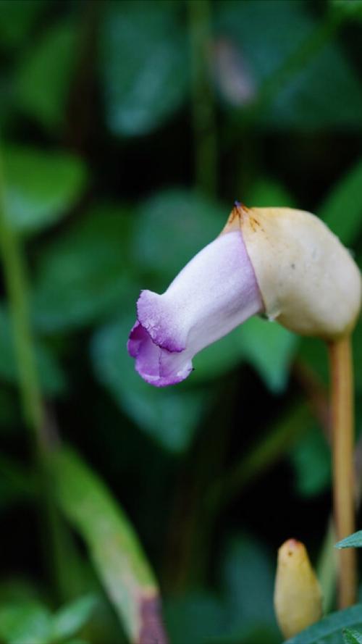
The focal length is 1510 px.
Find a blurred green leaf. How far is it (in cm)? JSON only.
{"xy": [140, 395], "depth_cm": 32.5}
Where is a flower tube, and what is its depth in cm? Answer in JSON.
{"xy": [194, 310], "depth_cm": 21.8}
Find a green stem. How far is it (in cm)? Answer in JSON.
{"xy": [293, 65], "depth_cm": 34.5}
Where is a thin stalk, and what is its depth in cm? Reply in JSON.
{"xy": [344, 463], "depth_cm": 25.0}
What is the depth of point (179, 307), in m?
0.22
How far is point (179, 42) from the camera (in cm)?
37.2
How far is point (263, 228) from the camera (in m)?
0.23
